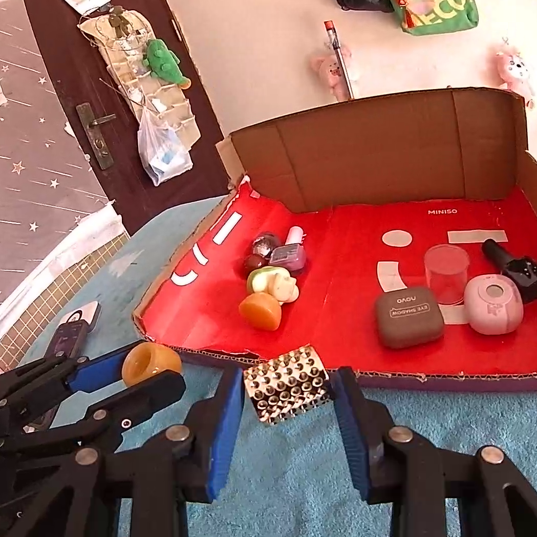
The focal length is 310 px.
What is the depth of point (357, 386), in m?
0.10
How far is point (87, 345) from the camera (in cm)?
36.1
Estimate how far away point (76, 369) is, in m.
0.16
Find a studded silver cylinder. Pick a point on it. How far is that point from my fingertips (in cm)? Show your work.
Where the fingertips would meet: at (290, 382), depth ≈ 12.9 cm
Studded silver cylinder: at (288, 389), depth ≈ 10.9 cm
Forward = object depth − fingertip depth = 10.9 − 12.9 = -2.0 cm
Right of the fingertips ≈ -0.1 cm
Down from the fingertips ≈ -0.3 cm
Distance = √(forward² + right² + down²) = √((-2.0)² + (-0.1)² + (-0.3)²) = 2.0 cm
